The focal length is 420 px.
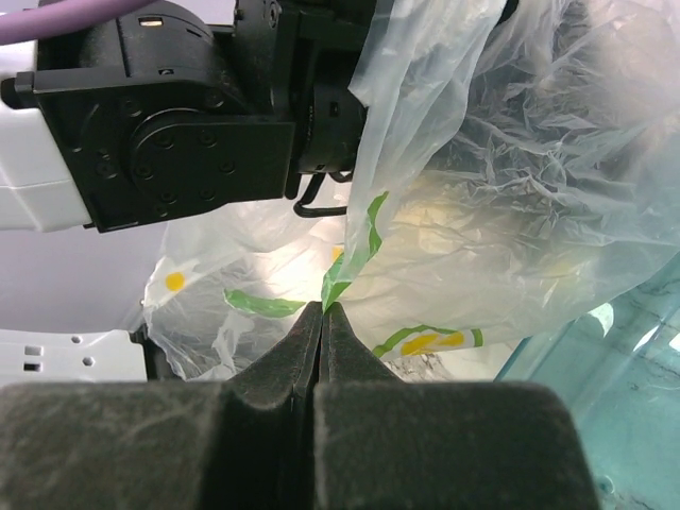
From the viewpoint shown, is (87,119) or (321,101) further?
(321,101)

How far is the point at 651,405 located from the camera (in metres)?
0.236

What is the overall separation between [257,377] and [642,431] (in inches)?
9.99

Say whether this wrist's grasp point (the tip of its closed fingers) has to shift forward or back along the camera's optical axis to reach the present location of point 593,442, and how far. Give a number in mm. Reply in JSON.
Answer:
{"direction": "forward", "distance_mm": 97}

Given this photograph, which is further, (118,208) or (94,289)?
(94,289)

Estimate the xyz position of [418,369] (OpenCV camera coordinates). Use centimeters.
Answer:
(5.9, 8.7, 32.5)

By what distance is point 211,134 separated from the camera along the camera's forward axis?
13.2 centimetres

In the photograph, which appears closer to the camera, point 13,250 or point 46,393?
point 46,393

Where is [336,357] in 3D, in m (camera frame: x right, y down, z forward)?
(-0.001, 0.022, 0.092)

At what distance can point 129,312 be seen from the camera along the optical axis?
1.997 ft

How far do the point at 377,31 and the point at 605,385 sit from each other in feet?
0.788

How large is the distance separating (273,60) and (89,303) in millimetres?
553

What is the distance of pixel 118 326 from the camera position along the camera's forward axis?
61.5cm

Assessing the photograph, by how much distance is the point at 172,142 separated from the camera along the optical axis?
129mm

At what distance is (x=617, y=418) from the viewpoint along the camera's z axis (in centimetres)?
24.3

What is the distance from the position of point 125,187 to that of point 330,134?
2.94 inches

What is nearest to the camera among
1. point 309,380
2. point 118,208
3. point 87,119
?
point 309,380

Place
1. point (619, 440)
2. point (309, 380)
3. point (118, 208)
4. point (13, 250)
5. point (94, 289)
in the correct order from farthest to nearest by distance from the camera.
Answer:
1. point (94, 289)
2. point (13, 250)
3. point (619, 440)
4. point (118, 208)
5. point (309, 380)

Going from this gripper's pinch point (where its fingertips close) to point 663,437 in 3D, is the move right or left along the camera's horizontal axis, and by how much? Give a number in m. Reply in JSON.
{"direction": "right", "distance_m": 0.184}

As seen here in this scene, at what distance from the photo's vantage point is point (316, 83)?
0.150 meters

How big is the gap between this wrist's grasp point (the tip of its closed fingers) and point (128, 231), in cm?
48.4

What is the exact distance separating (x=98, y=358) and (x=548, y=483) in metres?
0.294

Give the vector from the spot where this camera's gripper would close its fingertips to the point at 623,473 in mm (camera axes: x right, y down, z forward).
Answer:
(165, 103, 85)

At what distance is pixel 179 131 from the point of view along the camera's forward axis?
12.7 centimetres

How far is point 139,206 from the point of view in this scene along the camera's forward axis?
0.147 meters

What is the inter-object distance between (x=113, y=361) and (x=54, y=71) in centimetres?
20.6

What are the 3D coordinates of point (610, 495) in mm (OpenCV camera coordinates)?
(152, 136, 235)
